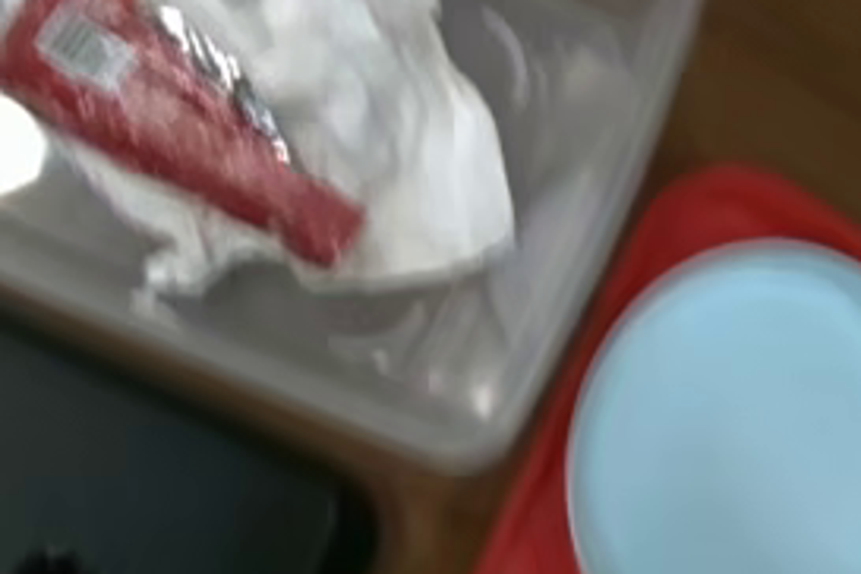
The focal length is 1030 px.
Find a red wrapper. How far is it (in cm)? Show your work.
Location: (93, 67)
Endpoints: (19, 7), (358, 233)
Size in the image = sqrt((358 - 19)**2 + (233 - 7)**2) = 407 px
Real size ~ 13.5 cm
Depth = focal length * real size / size in the image = 1030 * 13.5 / 407 = 34.2 cm
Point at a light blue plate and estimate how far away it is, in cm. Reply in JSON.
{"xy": [771, 446], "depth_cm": 43.5}
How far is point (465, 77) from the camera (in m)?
0.398
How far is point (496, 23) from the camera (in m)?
0.413
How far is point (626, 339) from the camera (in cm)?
41.4
